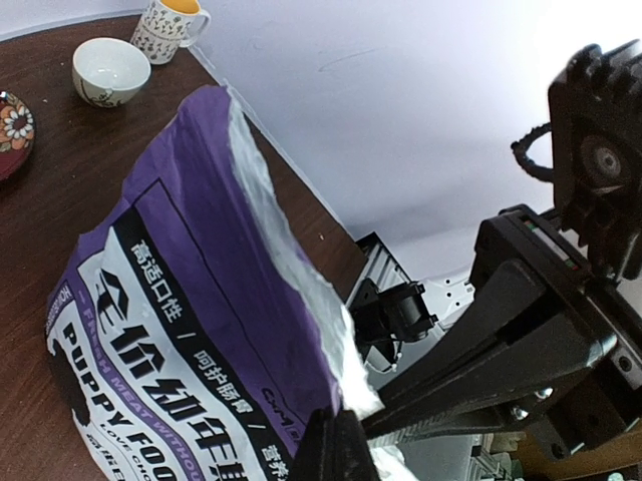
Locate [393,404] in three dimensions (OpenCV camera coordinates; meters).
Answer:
(0.021, 0.050, 0.101)

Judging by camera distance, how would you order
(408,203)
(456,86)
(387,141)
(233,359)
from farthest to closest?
(408,203)
(387,141)
(456,86)
(233,359)

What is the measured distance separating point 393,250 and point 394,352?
0.242 meters

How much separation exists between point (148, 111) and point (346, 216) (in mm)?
452

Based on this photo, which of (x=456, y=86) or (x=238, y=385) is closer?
(x=238, y=385)

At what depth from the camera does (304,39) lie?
54.2 cm

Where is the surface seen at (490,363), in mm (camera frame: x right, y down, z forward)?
(50, 36, 94)

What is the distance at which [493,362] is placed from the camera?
9.4 centimetres

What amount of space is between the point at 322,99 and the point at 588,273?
590mm

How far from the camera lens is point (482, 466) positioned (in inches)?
25.74

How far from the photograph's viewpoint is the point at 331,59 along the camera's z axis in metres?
0.550

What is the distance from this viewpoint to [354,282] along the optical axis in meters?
0.620

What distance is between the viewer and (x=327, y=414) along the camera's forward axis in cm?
8.5

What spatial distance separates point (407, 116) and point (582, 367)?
56.5 centimetres

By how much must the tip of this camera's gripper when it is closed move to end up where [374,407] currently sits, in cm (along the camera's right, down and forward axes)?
(1.3, -0.2, 0.7)

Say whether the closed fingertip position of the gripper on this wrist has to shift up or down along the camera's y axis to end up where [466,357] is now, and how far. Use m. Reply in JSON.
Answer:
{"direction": "up", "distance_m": 0.018}

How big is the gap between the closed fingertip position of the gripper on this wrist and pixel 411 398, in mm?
27

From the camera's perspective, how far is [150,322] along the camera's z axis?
0.122m

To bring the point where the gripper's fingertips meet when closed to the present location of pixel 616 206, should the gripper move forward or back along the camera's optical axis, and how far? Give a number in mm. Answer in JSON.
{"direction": "back", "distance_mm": 31}

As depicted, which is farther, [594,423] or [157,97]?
[157,97]

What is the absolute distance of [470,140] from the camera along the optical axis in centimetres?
55.2

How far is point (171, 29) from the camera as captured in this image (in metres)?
0.422

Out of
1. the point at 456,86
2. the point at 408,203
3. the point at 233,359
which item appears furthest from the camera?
the point at 408,203

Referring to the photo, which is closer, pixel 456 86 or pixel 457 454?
pixel 456 86

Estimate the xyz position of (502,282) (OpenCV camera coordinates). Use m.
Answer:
(0.060, 0.011, 0.107)

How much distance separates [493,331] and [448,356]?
17 millimetres

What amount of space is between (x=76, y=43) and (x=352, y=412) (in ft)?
2.098
